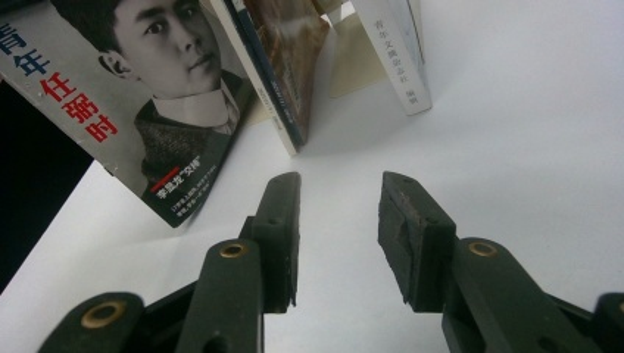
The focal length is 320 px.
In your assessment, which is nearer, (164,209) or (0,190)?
(164,209)

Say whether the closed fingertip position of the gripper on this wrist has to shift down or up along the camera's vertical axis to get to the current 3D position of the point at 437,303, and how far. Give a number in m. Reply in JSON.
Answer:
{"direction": "down", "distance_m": 0.024}

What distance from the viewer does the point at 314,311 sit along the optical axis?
0.171m

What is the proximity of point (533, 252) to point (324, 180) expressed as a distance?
0.420 feet

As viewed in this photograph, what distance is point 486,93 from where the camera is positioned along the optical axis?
19.2 cm

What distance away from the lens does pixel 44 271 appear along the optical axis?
1.347 feet

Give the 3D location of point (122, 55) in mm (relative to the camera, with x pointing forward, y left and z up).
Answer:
(237, 141, 91)

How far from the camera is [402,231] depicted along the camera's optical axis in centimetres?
8.5

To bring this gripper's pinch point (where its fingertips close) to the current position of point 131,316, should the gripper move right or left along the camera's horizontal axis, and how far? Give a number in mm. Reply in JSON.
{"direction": "left", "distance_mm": 39}

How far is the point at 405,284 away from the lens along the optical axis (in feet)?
0.274

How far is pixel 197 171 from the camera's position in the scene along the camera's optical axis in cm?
29.6

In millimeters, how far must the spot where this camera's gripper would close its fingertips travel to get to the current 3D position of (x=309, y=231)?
97

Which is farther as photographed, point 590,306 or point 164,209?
point 164,209

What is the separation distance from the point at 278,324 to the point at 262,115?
213 millimetres

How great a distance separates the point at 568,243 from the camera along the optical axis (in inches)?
5.01

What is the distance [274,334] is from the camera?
0.175m

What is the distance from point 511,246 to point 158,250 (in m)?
0.273

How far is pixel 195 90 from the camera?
0.941 ft

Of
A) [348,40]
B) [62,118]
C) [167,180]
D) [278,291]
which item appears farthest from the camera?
[348,40]

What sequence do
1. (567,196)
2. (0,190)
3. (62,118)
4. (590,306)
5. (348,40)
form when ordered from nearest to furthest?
1. (590,306)
2. (567,196)
3. (62,118)
4. (348,40)
5. (0,190)

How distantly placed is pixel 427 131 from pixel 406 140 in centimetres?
1.3

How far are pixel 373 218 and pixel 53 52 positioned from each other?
0.760 feet

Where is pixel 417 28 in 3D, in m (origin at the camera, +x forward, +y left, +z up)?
(0.260, -0.086, 0.122)

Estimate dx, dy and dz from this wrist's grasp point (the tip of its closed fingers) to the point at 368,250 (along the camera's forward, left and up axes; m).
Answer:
(0.062, -0.022, -0.034)

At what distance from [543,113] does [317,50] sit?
0.747 ft

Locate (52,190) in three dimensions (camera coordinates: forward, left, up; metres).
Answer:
(1.173, 0.960, -0.049)

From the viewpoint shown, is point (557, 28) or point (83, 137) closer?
point (557, 28)
